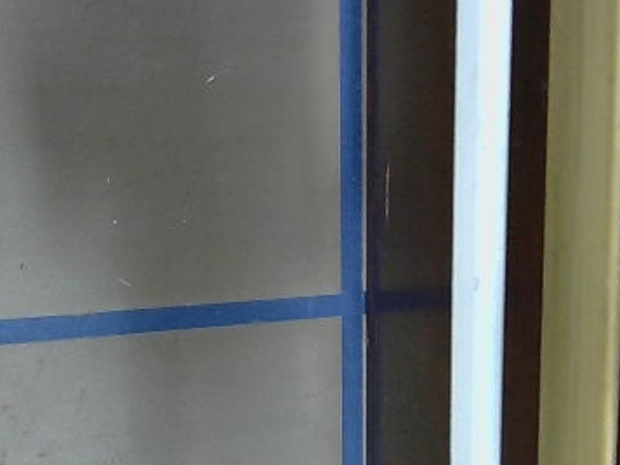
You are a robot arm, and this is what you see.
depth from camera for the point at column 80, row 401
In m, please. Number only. 0.322
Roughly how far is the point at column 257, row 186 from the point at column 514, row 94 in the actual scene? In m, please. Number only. 0.143
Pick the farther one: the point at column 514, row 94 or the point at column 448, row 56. point at column 448, row 56
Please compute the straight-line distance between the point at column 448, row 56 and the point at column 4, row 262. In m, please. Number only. 0.181
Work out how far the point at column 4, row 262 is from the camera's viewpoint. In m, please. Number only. 0.309
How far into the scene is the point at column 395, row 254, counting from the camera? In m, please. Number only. 0.317
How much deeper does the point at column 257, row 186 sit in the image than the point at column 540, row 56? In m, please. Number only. 0.130
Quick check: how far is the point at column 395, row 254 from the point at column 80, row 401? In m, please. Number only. 0.138
